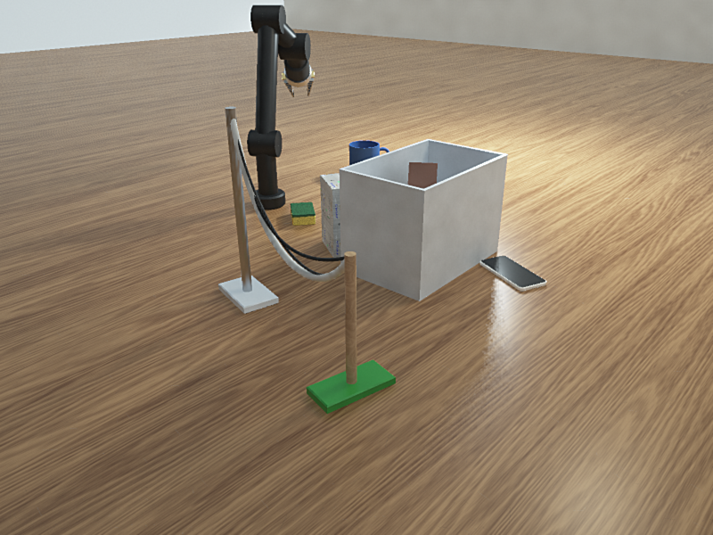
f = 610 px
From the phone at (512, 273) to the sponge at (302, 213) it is 54 cm.
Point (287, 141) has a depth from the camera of 224 cm.
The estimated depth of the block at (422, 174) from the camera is 122 cm.
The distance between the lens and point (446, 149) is 135 cm.
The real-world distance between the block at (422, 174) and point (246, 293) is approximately 42 cm.
